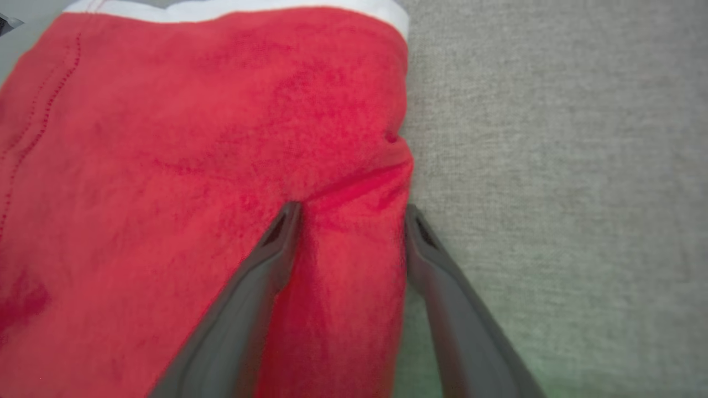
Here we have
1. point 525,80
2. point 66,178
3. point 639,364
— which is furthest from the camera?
point 66,178

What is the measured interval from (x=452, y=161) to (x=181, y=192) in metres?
0.108

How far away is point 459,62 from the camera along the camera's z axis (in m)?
0.104

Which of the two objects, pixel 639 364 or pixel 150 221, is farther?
pixel 150 221

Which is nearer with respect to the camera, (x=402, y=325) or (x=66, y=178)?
(x=402, y=325)

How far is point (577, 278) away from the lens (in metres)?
0.076

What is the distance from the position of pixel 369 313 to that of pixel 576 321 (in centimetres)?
5.9

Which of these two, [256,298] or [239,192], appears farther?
[239,192]

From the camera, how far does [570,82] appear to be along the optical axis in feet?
0.299

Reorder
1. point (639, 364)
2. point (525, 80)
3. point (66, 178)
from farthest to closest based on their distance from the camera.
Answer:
point (66, 178), point (525, 80), point (639, 364)

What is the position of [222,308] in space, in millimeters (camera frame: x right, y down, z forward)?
(-32, 27, 65)

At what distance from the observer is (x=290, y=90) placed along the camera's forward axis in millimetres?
109

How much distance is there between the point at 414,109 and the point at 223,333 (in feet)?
0.306

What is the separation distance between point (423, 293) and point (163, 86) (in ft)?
0.468

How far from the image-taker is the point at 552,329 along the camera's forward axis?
75 millimetres

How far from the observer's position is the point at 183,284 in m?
0.101

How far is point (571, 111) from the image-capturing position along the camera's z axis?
8.9 cm

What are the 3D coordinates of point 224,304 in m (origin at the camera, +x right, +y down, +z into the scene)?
(-0.031, 0.026, 0.066)

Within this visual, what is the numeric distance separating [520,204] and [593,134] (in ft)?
0.109

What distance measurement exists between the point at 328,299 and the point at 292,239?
23 mm

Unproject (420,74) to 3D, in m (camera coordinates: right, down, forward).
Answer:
(0.027, -0.048, 0.107)

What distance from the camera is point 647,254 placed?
0.241ft

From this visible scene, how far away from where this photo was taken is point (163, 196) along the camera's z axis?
0.112m
